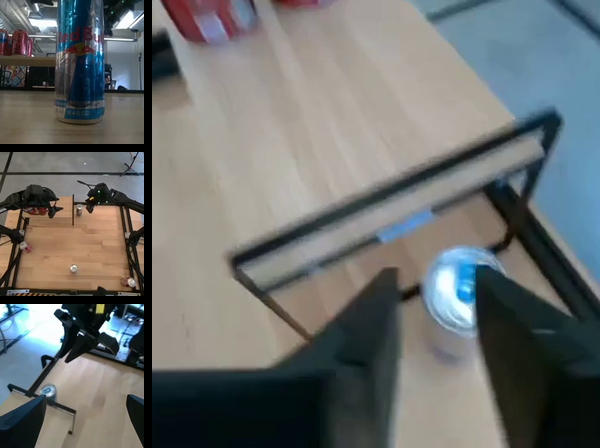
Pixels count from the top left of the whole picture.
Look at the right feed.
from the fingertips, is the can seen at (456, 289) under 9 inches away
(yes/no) Yes
